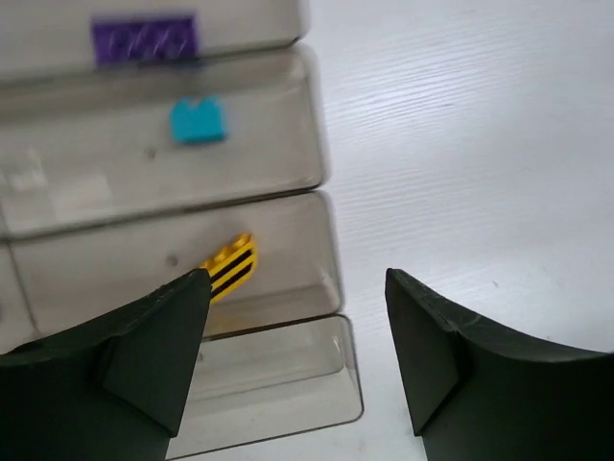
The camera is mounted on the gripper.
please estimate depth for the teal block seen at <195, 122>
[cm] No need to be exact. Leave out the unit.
23
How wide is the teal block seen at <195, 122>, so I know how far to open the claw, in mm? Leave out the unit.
23
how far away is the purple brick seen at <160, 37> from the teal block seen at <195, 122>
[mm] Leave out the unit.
56
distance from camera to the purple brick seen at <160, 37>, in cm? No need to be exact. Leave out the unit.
23
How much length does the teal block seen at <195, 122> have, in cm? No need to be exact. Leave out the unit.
3
